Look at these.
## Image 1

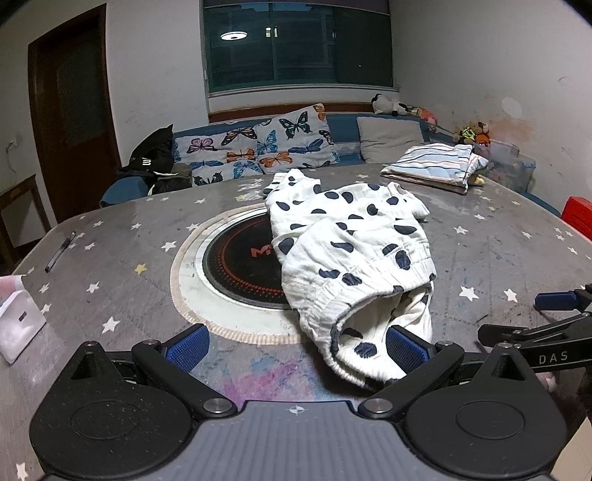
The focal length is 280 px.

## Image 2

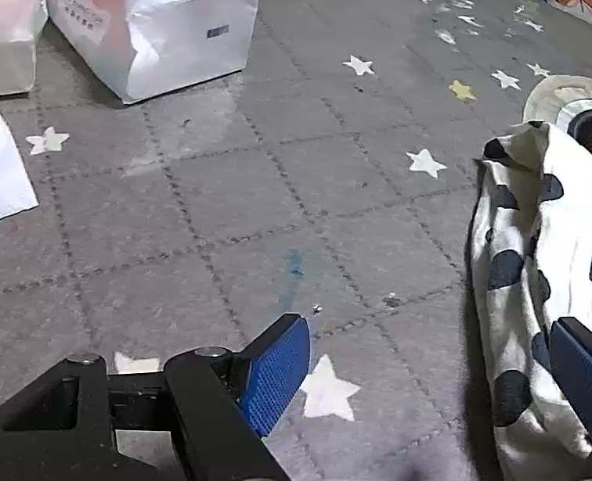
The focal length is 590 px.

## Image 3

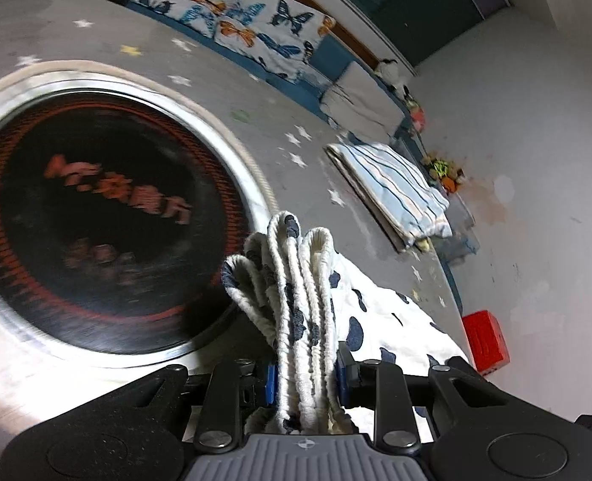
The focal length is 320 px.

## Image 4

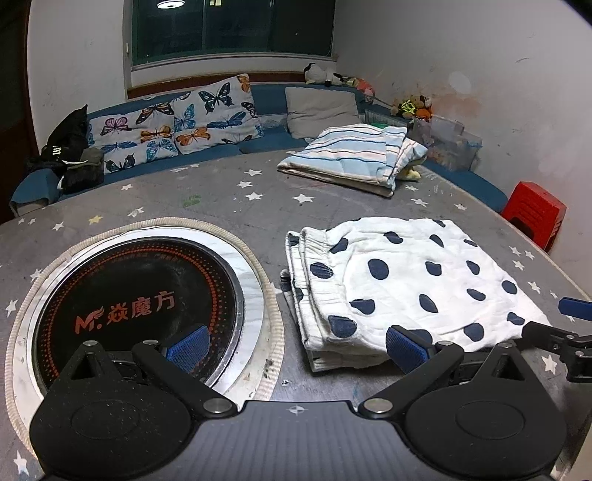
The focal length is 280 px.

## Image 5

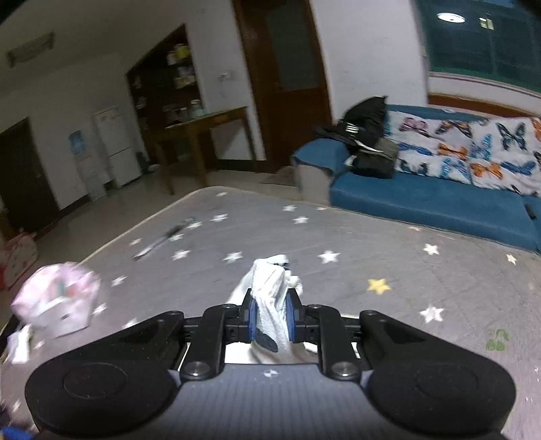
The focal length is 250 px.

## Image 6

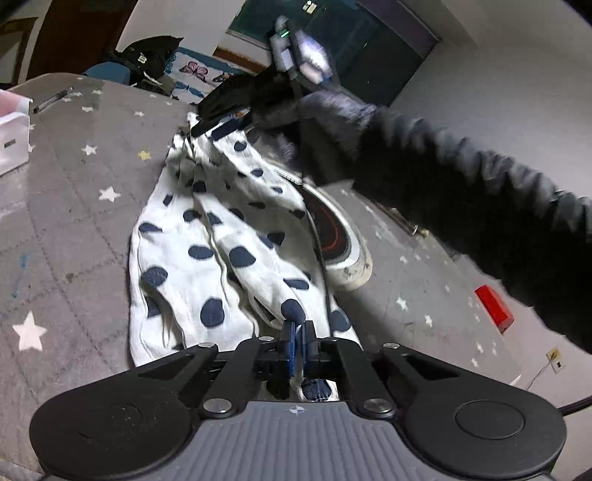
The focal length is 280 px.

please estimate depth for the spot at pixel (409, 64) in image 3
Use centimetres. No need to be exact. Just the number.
258
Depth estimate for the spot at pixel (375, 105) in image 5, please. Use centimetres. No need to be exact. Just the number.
143
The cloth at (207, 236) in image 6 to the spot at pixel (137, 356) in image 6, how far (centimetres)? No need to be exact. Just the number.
13
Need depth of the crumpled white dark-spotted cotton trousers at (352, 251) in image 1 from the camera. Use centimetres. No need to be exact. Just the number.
24
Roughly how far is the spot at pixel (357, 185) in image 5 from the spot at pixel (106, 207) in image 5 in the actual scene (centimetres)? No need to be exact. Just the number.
339
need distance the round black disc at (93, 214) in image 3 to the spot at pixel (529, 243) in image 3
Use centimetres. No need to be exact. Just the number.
199
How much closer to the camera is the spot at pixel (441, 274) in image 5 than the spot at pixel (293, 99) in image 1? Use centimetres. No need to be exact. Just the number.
209
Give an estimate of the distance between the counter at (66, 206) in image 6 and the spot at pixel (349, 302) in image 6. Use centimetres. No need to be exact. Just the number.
30
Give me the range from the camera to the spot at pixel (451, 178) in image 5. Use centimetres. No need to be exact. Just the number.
111
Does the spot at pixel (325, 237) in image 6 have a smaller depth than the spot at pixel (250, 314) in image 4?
no
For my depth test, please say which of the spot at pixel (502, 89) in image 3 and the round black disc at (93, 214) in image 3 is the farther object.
spot at pixel (502, 89) in image 3
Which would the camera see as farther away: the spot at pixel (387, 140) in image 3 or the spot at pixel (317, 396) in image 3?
spot at pixel (387, 140) in image 3
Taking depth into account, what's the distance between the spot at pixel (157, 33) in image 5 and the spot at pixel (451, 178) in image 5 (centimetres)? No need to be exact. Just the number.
394
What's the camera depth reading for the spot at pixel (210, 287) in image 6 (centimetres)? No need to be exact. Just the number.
19
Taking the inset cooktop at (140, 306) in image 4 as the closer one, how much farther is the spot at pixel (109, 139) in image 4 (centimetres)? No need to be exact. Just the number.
105
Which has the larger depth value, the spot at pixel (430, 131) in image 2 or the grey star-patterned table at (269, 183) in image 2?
spot at pixel (430, 131) in image 2
